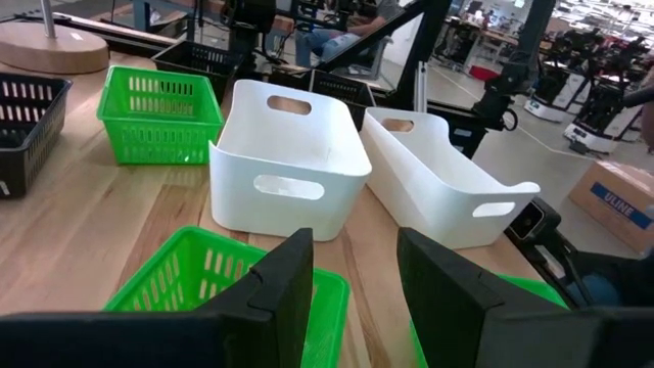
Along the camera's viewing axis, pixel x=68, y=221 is 259 mm out.
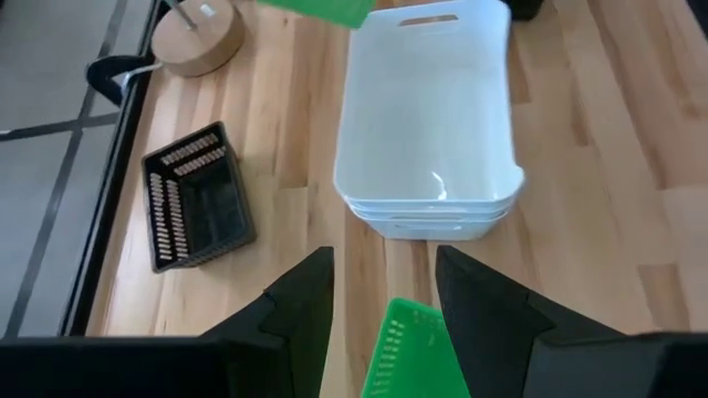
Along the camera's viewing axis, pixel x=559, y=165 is 363 mm out.
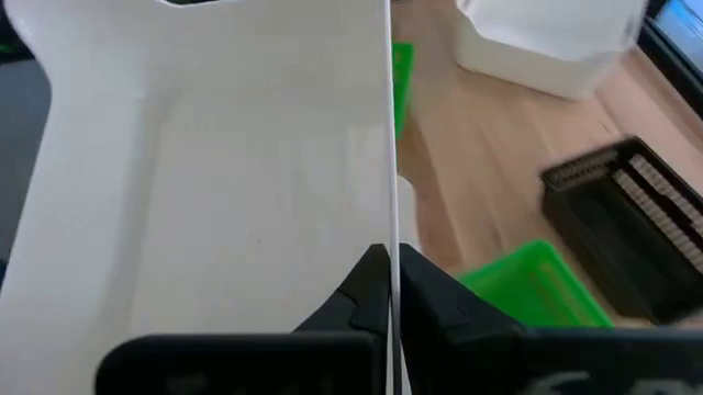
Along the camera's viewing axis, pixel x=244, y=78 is 191 mm out.
